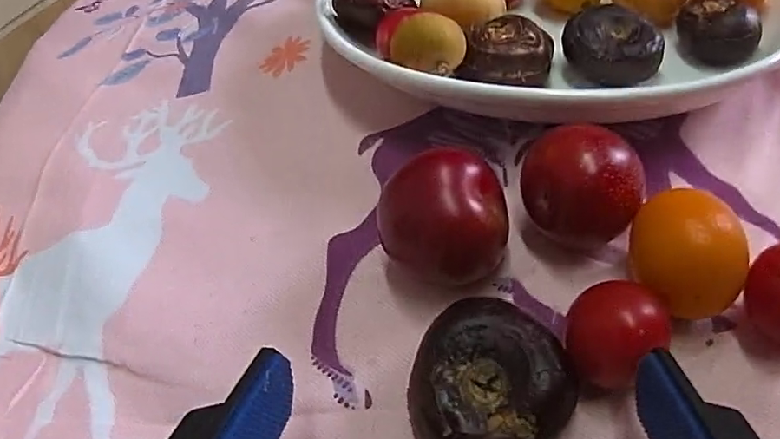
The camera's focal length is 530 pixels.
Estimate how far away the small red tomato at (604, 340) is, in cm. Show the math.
Physical size ≈ 2.6 cm
Edge pixels: (578, 368), (650, 293)
Size in the image = √((650 − 578)² + (368 − 293)²) = 104 px
Depth = focal length × physical size ÷ size in the image = 530 × 2.6 ÷ 104 = 13.2 cm
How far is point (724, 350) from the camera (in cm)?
13.8
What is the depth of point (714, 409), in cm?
8.6
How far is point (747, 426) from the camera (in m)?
0.08
